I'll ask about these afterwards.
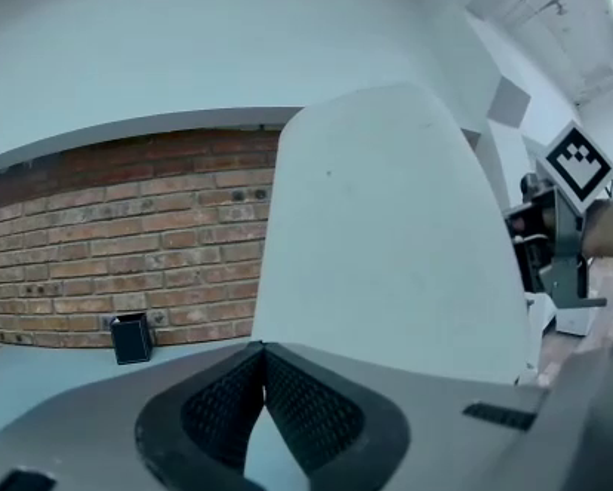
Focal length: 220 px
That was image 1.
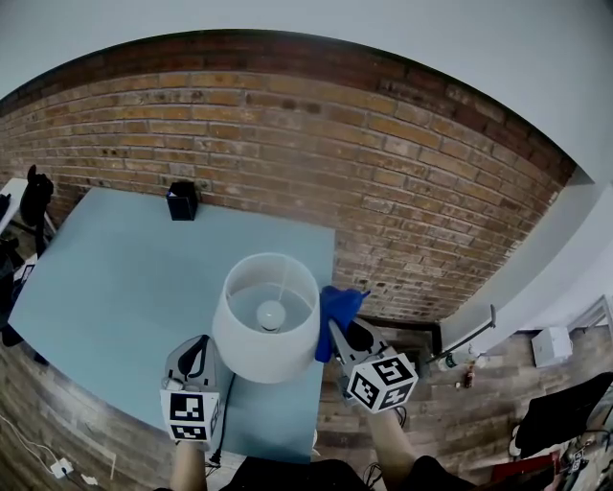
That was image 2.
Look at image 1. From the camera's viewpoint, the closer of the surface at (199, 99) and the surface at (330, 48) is the surface at (199, 99).
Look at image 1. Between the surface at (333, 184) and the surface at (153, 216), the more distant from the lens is the surface at (153, 216).
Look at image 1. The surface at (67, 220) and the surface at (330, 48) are 110.5 cm apart.
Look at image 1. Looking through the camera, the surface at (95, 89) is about 39.0 cm away.
